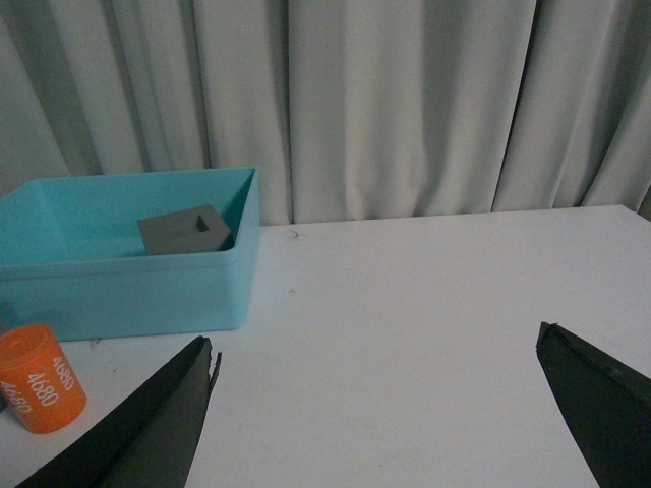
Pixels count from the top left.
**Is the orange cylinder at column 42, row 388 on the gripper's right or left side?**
I'd say left.

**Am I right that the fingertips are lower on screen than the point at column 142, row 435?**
No.

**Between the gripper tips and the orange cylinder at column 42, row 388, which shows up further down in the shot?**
The orange cylinder at column 42, row 388 is further down in the shot.

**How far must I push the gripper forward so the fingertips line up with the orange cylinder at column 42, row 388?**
That'd be 0.138 m.

